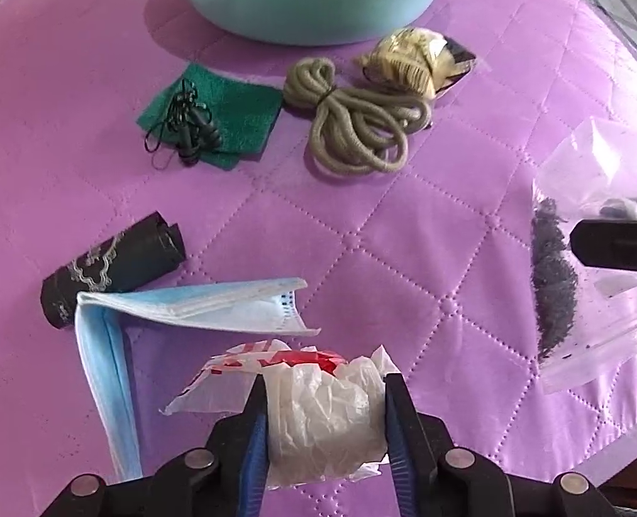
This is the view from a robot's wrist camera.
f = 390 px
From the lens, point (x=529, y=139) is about 23 centimetres away.
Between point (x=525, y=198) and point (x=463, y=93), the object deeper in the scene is point (x=463, y=93).
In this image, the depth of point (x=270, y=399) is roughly 10 centimetres.
